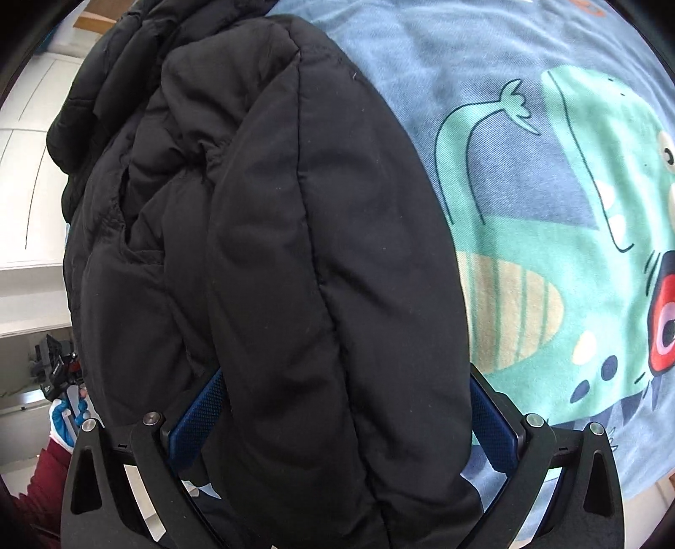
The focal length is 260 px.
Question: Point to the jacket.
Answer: (295, 252)

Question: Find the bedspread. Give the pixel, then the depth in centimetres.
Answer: (549, 210), 7.3 centimeters

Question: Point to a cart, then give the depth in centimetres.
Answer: Not in the image

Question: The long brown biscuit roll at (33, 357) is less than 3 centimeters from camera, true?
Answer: Not visible

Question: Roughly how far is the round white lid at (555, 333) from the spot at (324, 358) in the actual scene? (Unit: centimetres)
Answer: Not visible

